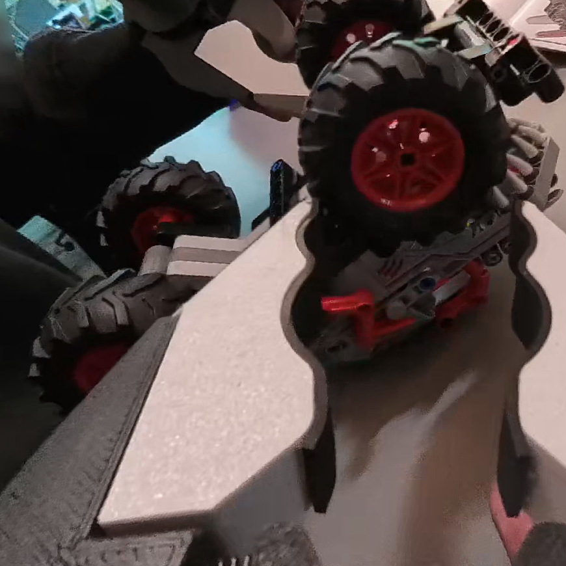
I want to know how far the spot at pixel (41, 12) is from the camera.

5.140 m, roughly.

In this picture, how far from the camera is the spot at pixel (262, 312)?

Looks like 0.096 m.

Need depth of the spot at pixel (67, 492) from the camera.

I'd say 0.075 m.

camera to the spot at pixel (539, 369) distance pls

0.074 m from the camera.

How far is the spot at pixel (363, 151) from where the picture was taken?

0.126 m.

What distance separates the spot at pixel (276, 252) from the spot at pixel (67, 492)?

0.054 m or so.

